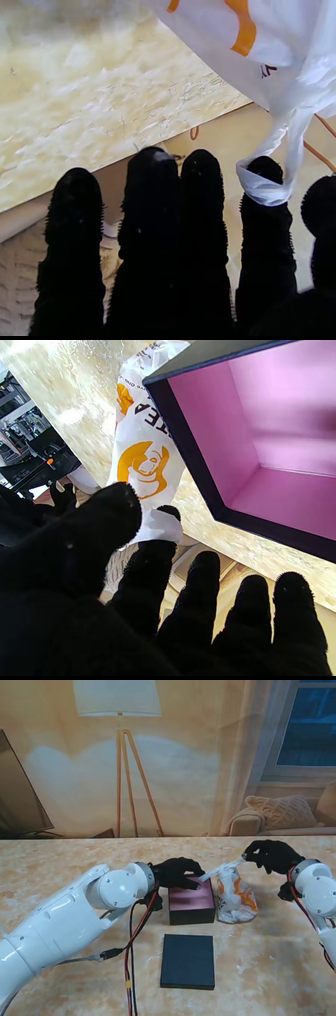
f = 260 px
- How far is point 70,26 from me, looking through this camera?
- 19.3 cm
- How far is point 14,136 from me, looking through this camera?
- 26.7 cm
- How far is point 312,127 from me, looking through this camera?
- 46.8 cm
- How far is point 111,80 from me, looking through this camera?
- 25.6 cm
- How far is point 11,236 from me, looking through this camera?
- 36.6 cm
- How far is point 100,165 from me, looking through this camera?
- 39.5 cm
